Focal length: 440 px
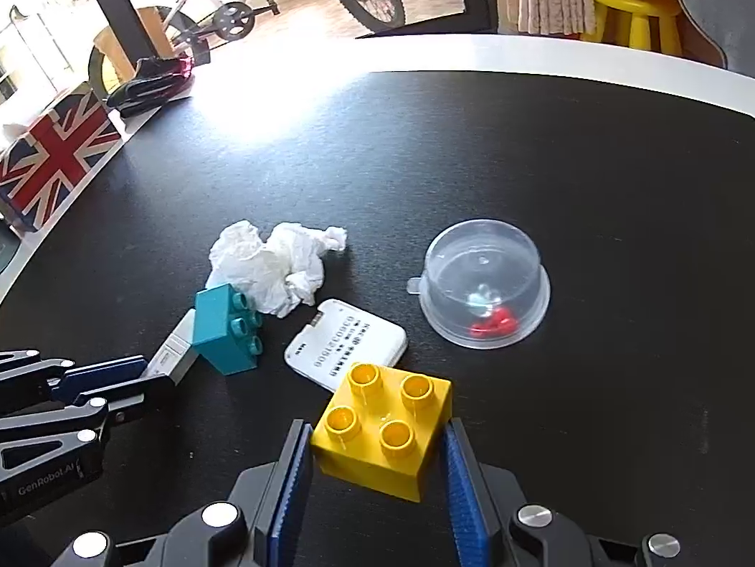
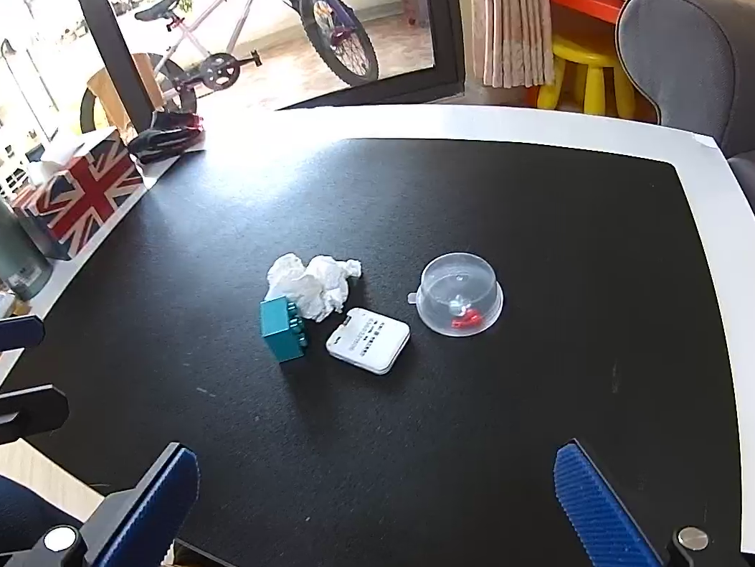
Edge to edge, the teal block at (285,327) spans 3.0 centimeters.
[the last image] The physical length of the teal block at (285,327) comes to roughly 4.4 centimeters.
